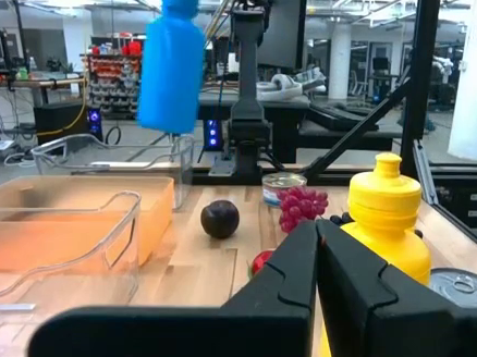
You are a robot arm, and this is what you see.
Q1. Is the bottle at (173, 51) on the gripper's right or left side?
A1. Looks like left.

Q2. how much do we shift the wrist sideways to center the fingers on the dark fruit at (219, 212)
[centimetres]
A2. I'd say 10.7 centimetres left.

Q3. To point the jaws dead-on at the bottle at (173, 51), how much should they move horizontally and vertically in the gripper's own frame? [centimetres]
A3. Go 14.2 centimetres left and 4.6 centimetres up.

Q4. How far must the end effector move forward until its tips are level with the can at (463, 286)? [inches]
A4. Roughly 8.5 inches ahead of the tips.

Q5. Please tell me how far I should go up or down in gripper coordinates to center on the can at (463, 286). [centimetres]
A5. You'd move 19.2 centimetres down.

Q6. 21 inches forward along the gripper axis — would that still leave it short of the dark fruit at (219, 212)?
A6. nope

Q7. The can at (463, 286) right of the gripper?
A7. yep

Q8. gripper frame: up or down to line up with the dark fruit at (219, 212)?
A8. Move the gripper down.

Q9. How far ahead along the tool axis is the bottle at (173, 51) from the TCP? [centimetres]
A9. 34.2 centimetres along the approach axis.

